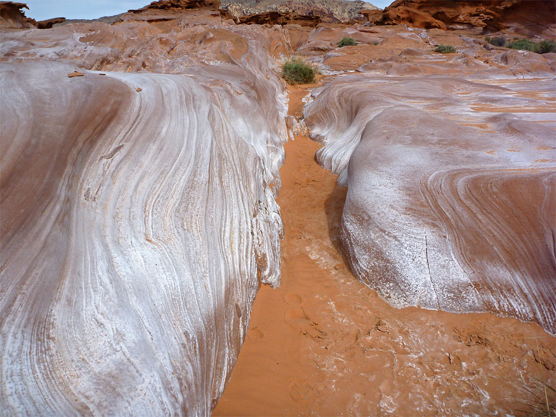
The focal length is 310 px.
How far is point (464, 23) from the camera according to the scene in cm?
2028

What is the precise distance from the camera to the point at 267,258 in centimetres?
287

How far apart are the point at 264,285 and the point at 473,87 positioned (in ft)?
18.1

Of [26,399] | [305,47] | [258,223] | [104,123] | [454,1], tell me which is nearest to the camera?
[26,399]

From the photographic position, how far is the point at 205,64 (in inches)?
224

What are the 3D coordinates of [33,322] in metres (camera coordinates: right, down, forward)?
(-1.16, 0.54, 1.47)

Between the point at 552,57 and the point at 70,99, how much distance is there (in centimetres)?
1325

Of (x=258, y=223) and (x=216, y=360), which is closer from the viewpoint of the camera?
(x=216, y=360)

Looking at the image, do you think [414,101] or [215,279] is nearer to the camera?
[215,279]

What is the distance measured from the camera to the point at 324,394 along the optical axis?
1.96 m

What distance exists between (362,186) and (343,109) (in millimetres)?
3133

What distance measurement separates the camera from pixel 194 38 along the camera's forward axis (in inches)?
285

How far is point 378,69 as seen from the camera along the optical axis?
31.2 ft

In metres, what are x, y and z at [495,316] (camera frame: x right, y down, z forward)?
(1.60, 0.79, 2.29)

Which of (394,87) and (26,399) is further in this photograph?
(394,87)

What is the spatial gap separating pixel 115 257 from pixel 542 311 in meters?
2.90

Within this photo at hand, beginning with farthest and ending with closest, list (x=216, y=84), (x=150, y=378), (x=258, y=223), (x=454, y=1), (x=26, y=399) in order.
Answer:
(x=454, y=1), (x=216, y=84), (x=258, y=223), (x=150, y=378), (x=26, y=399)

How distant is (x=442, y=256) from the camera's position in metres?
2.41

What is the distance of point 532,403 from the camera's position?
5.87 ft

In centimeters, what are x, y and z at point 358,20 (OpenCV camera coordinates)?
(658, -1546, 2558)

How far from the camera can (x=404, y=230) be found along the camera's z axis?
2562 mm

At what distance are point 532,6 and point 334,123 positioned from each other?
22088 millimetres

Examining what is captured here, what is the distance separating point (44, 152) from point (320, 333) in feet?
7.29
